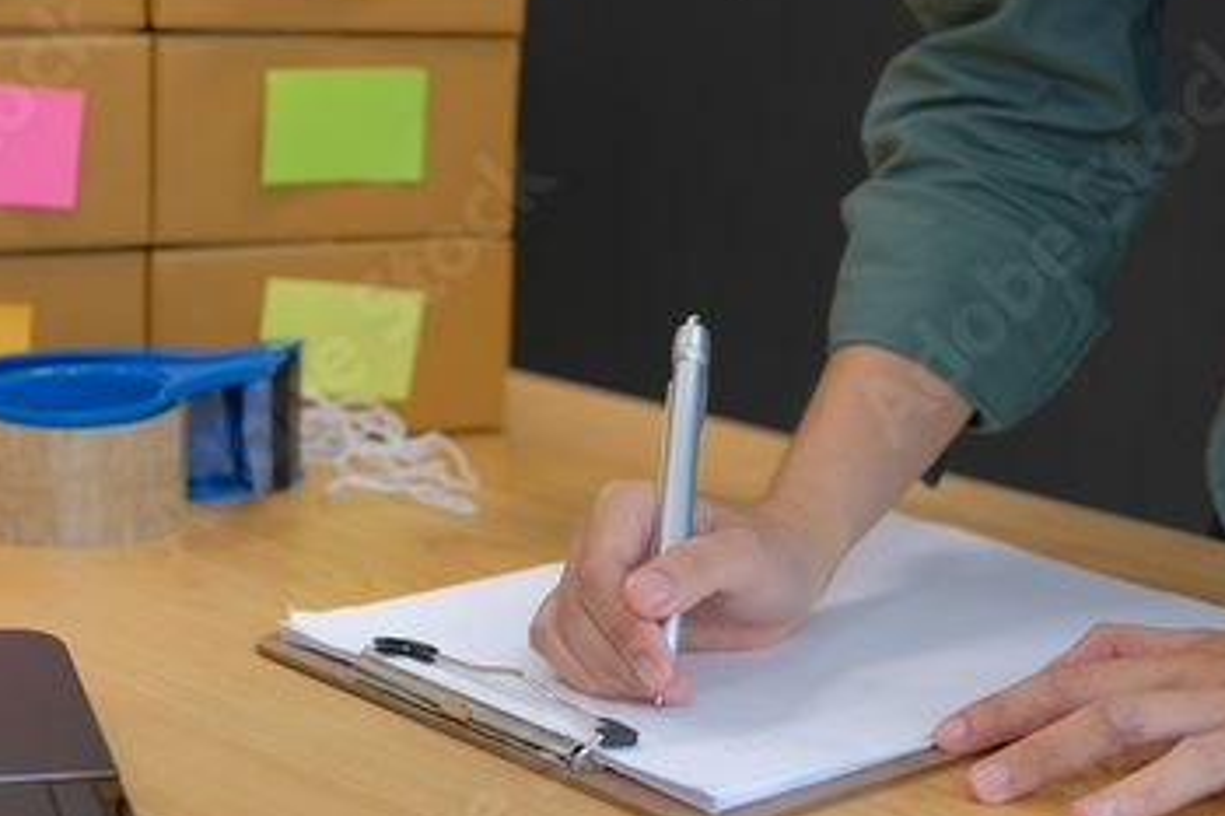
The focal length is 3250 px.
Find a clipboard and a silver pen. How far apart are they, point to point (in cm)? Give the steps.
Clipboard: at (593, 775), depth ≈ 109.0 cm
Silver pen: at (680, 446), depth ≈ 115.3 cm
Offset in the image plane ≈ 11.4 cm
Depth offset = 115.3 − 109.0 = 6.3 cm
Straight-line distance = √(offset in the image plane² + depth offset²) = √(11.4² + 6.3²) = 13.0 cm
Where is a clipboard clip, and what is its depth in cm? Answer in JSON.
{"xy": [488, 712], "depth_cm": 112.5}
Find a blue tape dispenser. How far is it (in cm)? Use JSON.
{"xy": [141, 393], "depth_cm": 139.9}
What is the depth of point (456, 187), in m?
1.53
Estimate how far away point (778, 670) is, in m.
1.18
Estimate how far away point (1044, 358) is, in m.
1.33
